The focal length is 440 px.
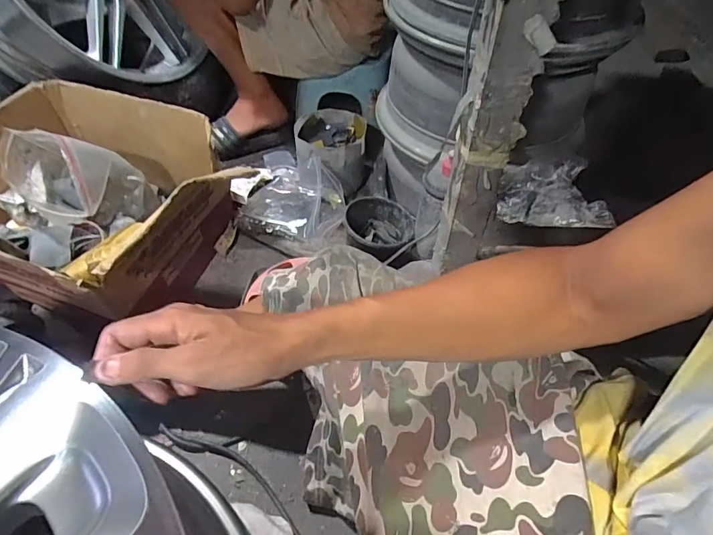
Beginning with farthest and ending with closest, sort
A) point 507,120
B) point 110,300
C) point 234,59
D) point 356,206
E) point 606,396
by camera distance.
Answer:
1. point 234,59
2. point 356,206
3. point 110,300
4. point 507,120
5. point 606,396

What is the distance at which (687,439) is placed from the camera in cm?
28.0

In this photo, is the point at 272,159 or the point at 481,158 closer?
the point at 481,158

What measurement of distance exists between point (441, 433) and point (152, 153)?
72.4 centimetres

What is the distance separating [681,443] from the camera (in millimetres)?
280

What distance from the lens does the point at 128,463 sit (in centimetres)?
26.1

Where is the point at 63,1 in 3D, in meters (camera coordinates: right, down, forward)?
(-0.843, -0.767, 1.260)

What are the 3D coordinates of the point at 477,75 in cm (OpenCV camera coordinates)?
(13.0, -20.6, 47.0)

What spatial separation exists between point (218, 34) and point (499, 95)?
77.6 cm

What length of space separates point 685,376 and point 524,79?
32.1 cm

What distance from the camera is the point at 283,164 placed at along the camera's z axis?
1032mm

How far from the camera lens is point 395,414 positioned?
0.412 meters

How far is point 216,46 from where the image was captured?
3.330 feet

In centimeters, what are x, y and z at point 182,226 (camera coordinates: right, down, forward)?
(-27.8, -6.6, 69.8)

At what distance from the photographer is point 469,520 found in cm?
33.7

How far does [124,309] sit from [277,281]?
27.3cm

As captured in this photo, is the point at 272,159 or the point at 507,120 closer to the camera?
the point at 507,120

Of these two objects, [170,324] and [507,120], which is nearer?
[170,324]

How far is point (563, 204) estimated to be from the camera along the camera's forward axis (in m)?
0.716

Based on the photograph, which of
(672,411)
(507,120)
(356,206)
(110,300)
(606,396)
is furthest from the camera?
(356,206)

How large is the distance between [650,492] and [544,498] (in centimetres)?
7.6

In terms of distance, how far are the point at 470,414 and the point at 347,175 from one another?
0.626 m

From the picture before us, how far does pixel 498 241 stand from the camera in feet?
2.086
